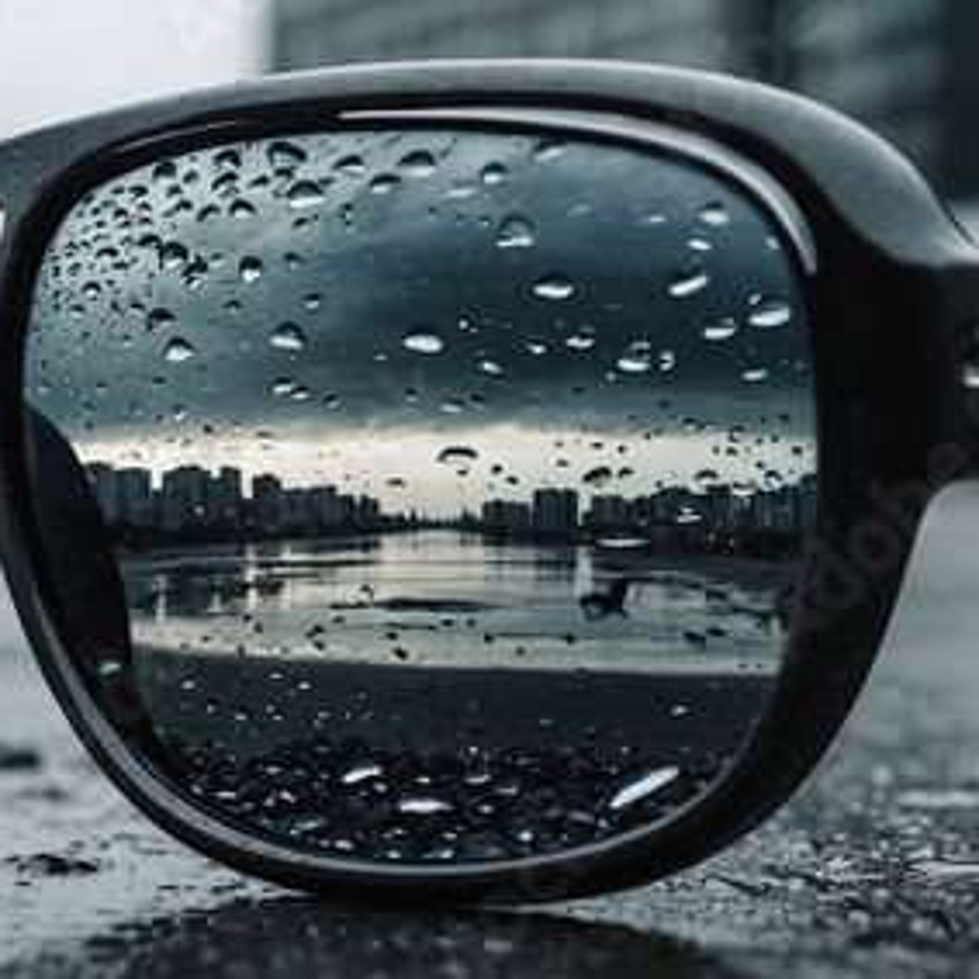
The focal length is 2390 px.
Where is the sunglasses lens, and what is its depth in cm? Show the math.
Position in the image: (434, 479)
Opposite edges: (46, 264), (773, 672)
Span in the image = sqrt((773 - 46)^2 + (672 - 264)^2) = 834 px
True span ≈ 5.9 cm
Depth = focal length * true span / span in the image = 2390 * 5.9 / 834 = 16.9 cm
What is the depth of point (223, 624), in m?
0.176
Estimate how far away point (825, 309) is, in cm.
15.7
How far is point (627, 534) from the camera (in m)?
0.164
